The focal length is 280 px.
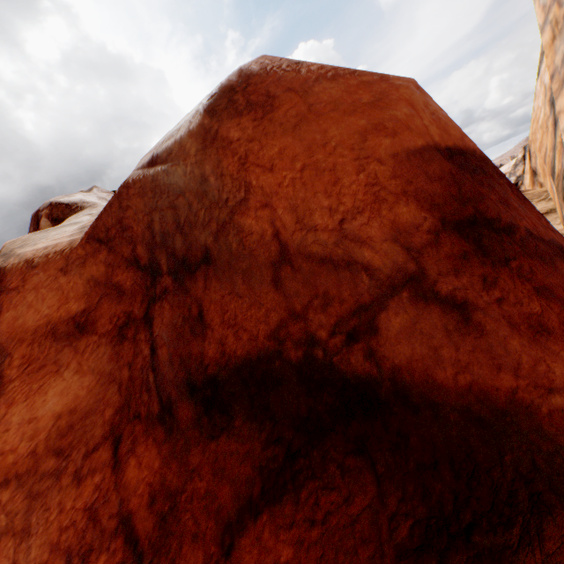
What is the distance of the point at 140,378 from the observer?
2654mm

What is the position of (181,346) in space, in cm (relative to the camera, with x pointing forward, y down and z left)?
(230, 53, 82)

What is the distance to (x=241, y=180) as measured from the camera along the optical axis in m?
2.02

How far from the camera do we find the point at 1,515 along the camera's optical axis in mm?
2867

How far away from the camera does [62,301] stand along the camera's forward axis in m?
3.47

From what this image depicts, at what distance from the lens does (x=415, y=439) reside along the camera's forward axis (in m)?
1.40

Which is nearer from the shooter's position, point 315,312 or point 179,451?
point 315,312

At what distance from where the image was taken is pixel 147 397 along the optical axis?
2477mm

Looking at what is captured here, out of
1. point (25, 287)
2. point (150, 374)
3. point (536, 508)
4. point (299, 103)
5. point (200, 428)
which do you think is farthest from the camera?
point (25, 287)

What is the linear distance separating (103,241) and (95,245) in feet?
0.54

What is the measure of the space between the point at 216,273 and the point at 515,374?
1865 mm

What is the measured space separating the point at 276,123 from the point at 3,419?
13.8 ft

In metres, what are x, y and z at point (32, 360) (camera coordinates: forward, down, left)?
(3.34, 0.93, 2.96)

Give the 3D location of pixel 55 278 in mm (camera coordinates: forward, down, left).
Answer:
(3617, -40, 2911)

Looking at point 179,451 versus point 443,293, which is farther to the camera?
point 179,451

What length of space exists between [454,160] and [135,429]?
3217 mm

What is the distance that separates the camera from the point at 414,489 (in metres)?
1.37

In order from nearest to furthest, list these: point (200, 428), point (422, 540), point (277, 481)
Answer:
point (422, 540) → point (277, 481) → point (200, 428)

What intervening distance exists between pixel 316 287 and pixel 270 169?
0.86 m

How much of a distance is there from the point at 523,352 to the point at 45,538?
403 centimetres

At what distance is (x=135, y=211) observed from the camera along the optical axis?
2.89m

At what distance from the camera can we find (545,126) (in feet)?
34.7

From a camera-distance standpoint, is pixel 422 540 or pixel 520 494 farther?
pixel 422 540
